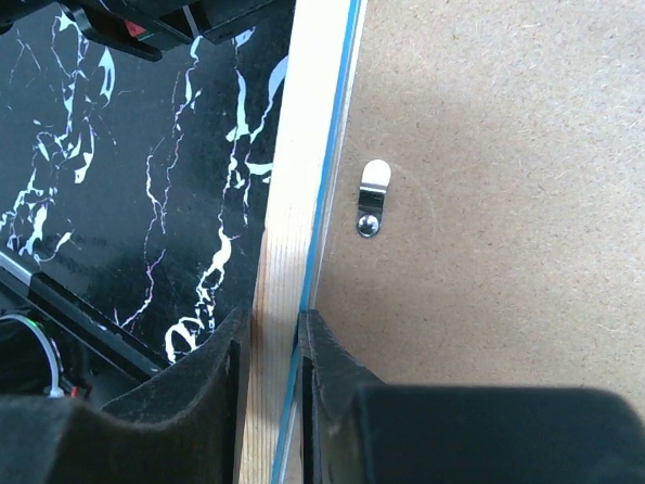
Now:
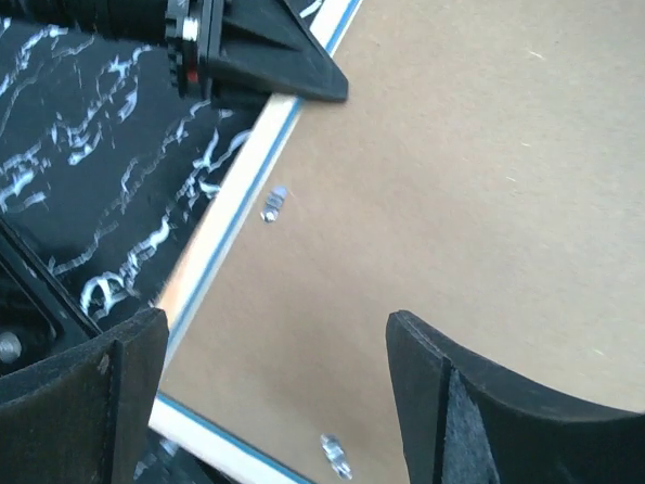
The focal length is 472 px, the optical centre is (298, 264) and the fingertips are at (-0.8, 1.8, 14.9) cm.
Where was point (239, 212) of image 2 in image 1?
[316, 226]
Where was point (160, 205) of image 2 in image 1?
[205, 209]
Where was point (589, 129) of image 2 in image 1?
out of view
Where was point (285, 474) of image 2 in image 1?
out of view
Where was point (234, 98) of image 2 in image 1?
[234, 14]
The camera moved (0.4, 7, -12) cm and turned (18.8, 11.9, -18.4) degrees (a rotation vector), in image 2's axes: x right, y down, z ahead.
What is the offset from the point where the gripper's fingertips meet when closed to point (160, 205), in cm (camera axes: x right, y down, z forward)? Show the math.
In image 1: (205, 209)
Lens distortion: small
Corrected for the turn = (205, 209) rotated by (-18.8, -11.9, 18.4) degrees = (96, 319)
Parallax in y = 319 - 205 = 114 px
Pixels from centre = 319 - 264 = 55 px
Depth = (focal length * move down - pixels from centre * move ahead) / parallax = (472 * 7 - 55 * (-12)) / 114 = (3304 - (-660)) / 114 = 3964 / 114 = 34.8 cm
Right of the camera = (x - centre x) * depth / focal length = (160 - 298) * 34.8 / 472 = -10.2 cm
Down from the camera = (y - centre y) * depth / focal length = (205 - 264) * 34.8 / 472 = -4.3 cm
From the fingertips = (right, down, depth) - fingertips = (-10.2, -4.3, 34.8) - (-0.8, 1.8, 14.9) = (-9.4, -6.1, 19.9) cm
Would closing now pinch that exact spot? no
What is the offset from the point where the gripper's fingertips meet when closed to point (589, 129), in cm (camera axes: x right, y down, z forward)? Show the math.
In image 1: out of view, so can't triangulate
Depth ≈ 25.7 cm
Right of the camera ≈ 16.0 cm
Down from the camera ≈ -7.4 cm
From the fingertips = (right, down, depth) - fingertips = (16.0, -7.4, 25.7) - (-0.8, 1.8, 14.9) = (16.8, -9.2, 10.8) cm
Would closing now pinch that exact spot? no
